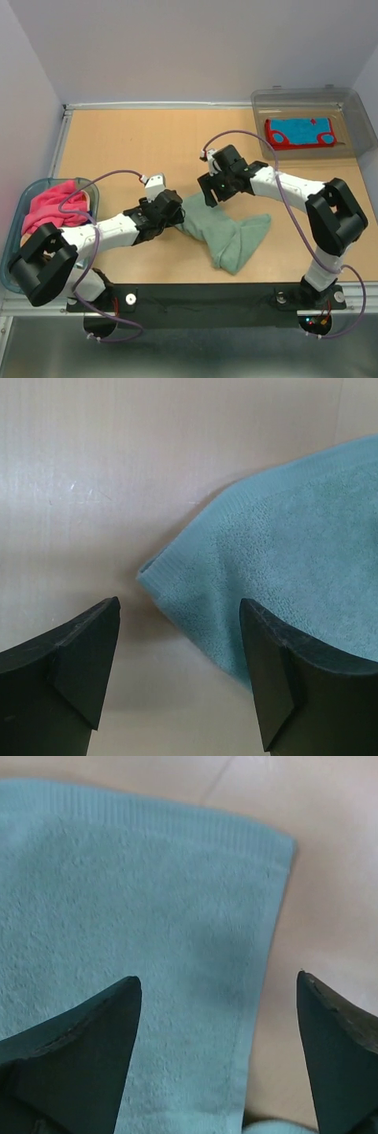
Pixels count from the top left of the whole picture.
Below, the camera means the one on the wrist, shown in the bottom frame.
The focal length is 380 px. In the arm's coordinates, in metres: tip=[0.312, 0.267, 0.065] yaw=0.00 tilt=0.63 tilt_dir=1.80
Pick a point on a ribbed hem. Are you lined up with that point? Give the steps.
Ribbed hem: pixel (143, 813)
Going straight down, the gripper lands at: (230, 958)
Gap right in the image: about -0.038 m
Gap up in the image: about 0.065 m
Image right, in the arm's axes = (cos(yaw), sin(yaw)) = (cos(0.00), sin(0.00)) = (1.000, 0.000)
Image up, in the arm's axes = (-sin(yaw), cos(yaw)) = (0.000, 1.000)
Move = gap right * image right + gap up * image up = -0.038 * (1.000, 0.000) + 0.065 * (0.000, 1.000) = (-0.038, 0.065) m
New position = tip + move = (0.312, 0.267) + (-0.038, 0.065) = (0.274, 0.332) m
Distance to move = sqrt((-0.038)^2 + 0.065^2) = 0.075 m
Lined up (within 0.02 m)? 0.075 >= 0.02, so no
